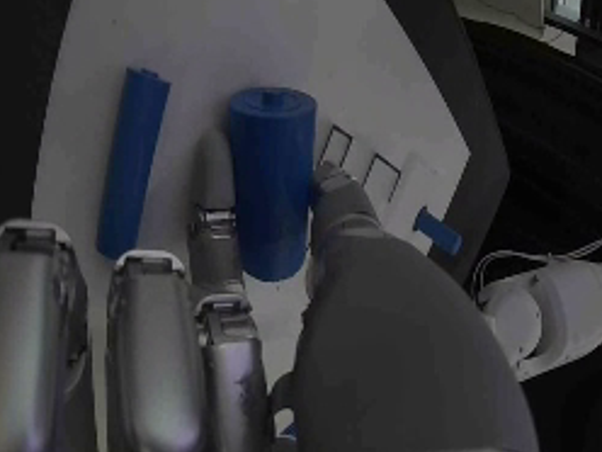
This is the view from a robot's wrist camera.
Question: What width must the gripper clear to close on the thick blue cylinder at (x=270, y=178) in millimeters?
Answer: 29

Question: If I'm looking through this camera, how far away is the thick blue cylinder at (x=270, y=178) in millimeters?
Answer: 116

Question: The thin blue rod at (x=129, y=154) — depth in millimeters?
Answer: 93

